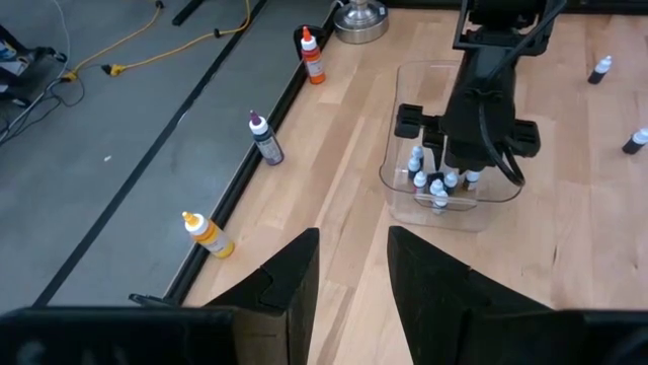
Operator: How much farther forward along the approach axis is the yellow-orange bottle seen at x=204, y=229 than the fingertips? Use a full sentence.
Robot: The along-axis distance from the fingertips to the yellow-orange bottle seen at x=204, y=229 works out to 11.9in.
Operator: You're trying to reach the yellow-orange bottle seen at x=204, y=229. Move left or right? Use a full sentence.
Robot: Relative to the gripper, the yellow-orange bottle seen at x=204, y=229 is on the left.
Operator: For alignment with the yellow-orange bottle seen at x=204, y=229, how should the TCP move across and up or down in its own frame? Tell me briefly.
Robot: You'd move 7.1in to the left and 6.0in down.
